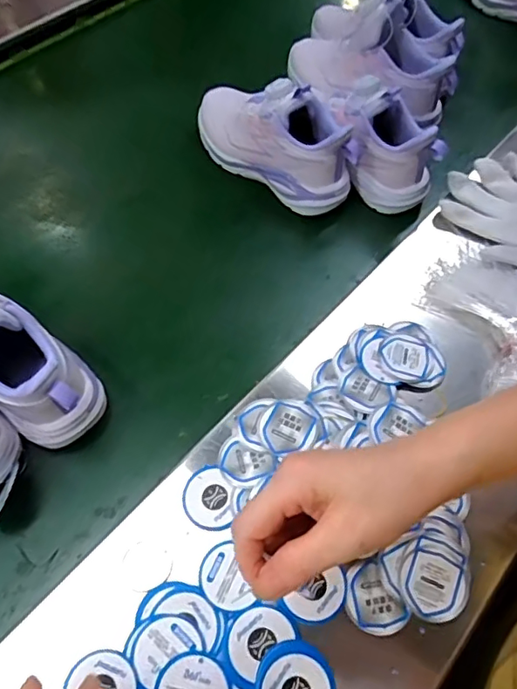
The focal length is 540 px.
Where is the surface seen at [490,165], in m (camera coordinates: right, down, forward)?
(0.251, -0.192, 0.577)

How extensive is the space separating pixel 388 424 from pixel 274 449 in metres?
0.09

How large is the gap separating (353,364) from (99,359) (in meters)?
0.23

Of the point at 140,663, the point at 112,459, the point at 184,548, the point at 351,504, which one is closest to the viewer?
the point at 351,504

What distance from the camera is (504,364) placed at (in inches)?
17.53

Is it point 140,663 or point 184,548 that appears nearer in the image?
point 140,663

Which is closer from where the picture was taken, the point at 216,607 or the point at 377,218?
the point at 216,607

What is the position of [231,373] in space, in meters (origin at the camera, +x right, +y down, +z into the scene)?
(-0.024, 0.028, 0.492)

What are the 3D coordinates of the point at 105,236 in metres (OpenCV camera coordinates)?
(-0.163, -0.114, 0.581)

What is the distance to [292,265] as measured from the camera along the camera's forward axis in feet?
1.87

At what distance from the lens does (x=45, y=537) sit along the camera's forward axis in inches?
16.58

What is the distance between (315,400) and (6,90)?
1.784ft

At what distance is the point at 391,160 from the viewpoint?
552mm

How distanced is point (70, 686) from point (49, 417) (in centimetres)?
18.8

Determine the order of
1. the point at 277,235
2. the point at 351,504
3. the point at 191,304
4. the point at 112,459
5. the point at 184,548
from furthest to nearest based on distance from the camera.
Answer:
1. the point at 277,235
2. the point at 191,304
3. the point at 112,459
4. the point at 184,548
5. the point at 351,504

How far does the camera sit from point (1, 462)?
0.42 metres

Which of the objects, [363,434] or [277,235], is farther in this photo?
[277,235]

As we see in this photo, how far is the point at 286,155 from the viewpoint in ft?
1.83

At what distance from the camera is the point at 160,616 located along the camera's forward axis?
36.3cm

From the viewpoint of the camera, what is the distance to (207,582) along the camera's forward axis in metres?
0.37

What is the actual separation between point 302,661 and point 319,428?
0.16 meters

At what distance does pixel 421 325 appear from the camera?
0.49m

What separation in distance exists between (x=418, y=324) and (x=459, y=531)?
7.38 inches
